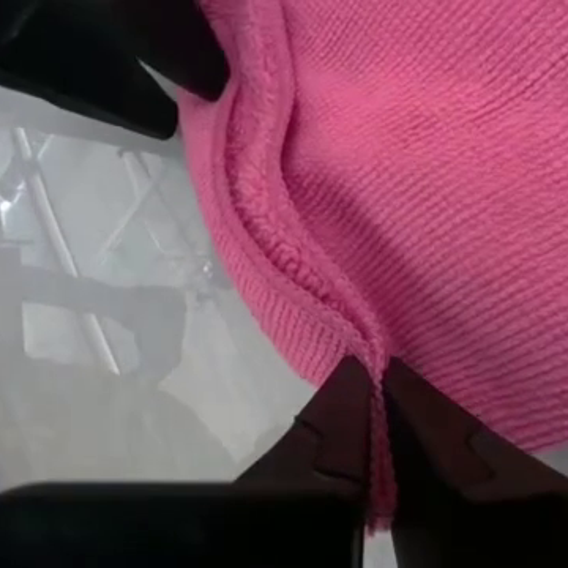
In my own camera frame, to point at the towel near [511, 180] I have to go up.
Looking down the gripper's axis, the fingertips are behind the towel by 0.5 cm.
